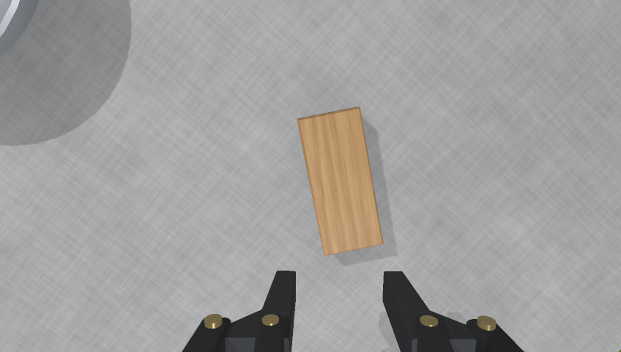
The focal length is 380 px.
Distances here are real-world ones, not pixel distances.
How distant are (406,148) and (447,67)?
5.3 centimetres

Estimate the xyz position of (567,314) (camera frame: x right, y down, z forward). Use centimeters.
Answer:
(17.3, 9.3, 25.8)

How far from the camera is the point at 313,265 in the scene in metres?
0.245

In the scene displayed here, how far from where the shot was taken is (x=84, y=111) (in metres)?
0.225

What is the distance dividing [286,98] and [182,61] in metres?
0.064

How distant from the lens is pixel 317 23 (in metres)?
0.222

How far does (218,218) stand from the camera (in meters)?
0.238

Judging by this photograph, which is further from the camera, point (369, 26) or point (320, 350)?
point (320, 350)

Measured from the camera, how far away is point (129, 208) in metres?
0.235

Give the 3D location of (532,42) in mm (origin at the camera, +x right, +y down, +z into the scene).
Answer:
(133, -80, 229)

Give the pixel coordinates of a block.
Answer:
[340, 180]

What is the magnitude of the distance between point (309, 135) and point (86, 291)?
173 millimetres

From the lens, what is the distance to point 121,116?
0.226 m

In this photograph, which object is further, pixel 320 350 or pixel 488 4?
pixel 320 350

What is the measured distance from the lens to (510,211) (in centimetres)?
24.5

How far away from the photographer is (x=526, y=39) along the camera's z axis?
229 millimetres

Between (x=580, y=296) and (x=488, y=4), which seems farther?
(x=580, y=296)

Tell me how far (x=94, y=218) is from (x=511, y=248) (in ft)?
0.866
